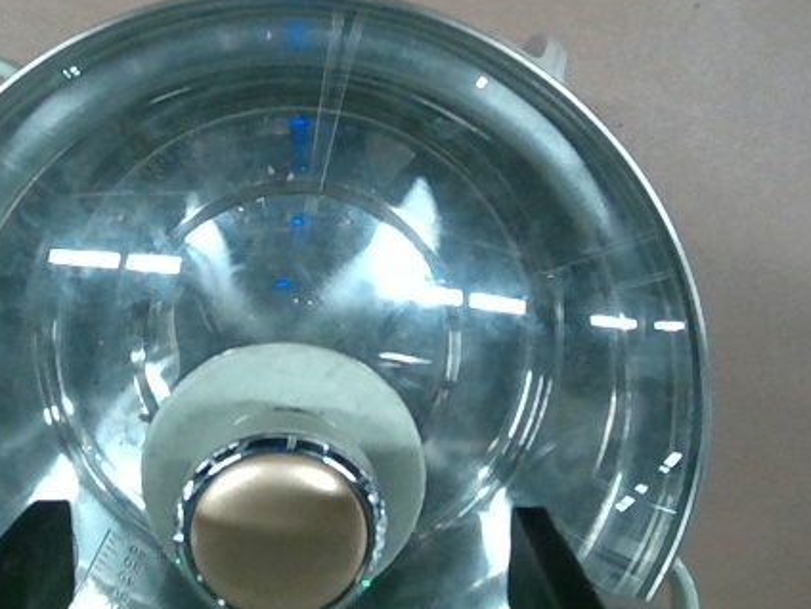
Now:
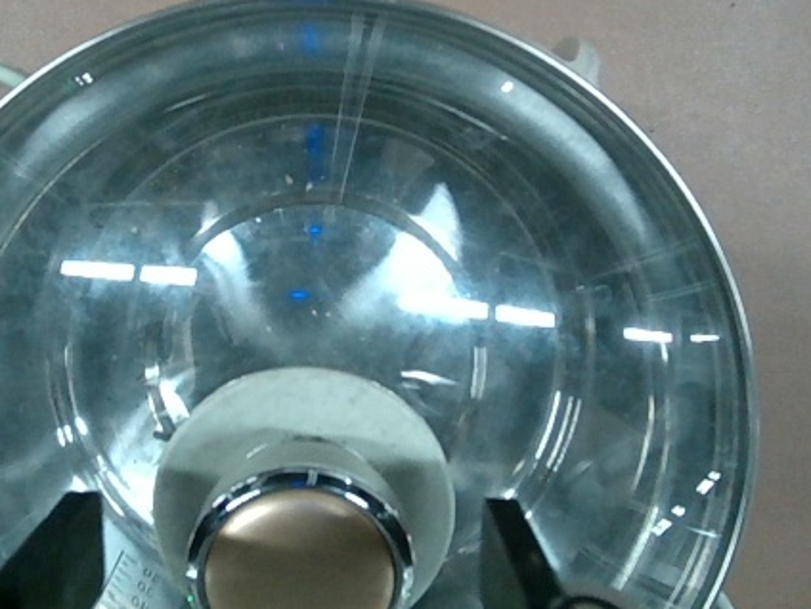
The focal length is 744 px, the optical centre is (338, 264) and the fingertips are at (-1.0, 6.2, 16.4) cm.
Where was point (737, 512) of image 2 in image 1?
[690, 487]
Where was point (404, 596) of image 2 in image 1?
[376, 556]
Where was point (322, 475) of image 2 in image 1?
[301, 441]
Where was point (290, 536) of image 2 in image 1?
[270, 498]
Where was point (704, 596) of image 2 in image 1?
[659, 565]
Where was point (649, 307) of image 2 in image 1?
[613, 295]
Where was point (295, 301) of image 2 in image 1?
[277, 288]
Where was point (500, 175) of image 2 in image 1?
[470, 163]
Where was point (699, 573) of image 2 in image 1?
[655, 545]
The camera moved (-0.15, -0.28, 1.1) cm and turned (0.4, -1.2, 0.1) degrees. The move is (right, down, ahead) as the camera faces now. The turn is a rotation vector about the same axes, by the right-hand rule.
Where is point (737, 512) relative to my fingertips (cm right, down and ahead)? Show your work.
Same point in image 1: (690, 487)
Lens distortion: small
Corrected for the turn = (690, 487) rotated by (-0.4, 1.2, -0.1) degrees = (710, 494)
Disparity in x = 710 - 737 = -27 px
Pixels from centre = 710 - 338 = 372 px
Depth = (focal length × move right - pixels from centre × move ahead) / disparity = (744 × (-0.15) - 372 × 1.1) / (-27) = (-111.6 - 409.2) / (-27) = -520.8 / (-27) = 19.3 cm
Right of the camera ≈ 10.5 cm
Down from the camera ≈ 6.5 cm
From the fingertips = (right, down, depth) - fingertips = (10.5, 6.5, 19.3) - (-1.0, 6.2, 16.4) = (11.5, 0.3, 2.9) cm
Between the fingers? no
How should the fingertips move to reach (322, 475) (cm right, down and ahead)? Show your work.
Same point in image 1: (301, 441)
Lens distortion: small
Corrected for the turn = (301, 441) rotated by (-0.4, 1.2, -0.1) degrees = (317, 446)
Disparity in y = 446 - 475 = -29 px
Pixels from centre = 446 - 264 = 182 px
Depth = (focal length × move down - pixels from centre × move ahead) / disparity = (744 × (-0.28) - 182 × 1.1) / (-29) = (-208.32 - 200.2) / (-29) = -408.52 / (-29) = 14.1 cm
Right of the camera = (x - centre x) × depth / focal length = (322 - 338) × 14.1 / 744 = -0.3 cm
Down from the camera = (y - centre y) × depth / focal length = (475 - 264) × 14.1 / 744 = 4.0 cm
From the fingertips = (right, down, depth) - fingertips = (-0.3, 4.0, 14.1) - (-1.0, 6.2, 16.4) = (0.7, -2.2, -2.3) cm
Between the fingers? no
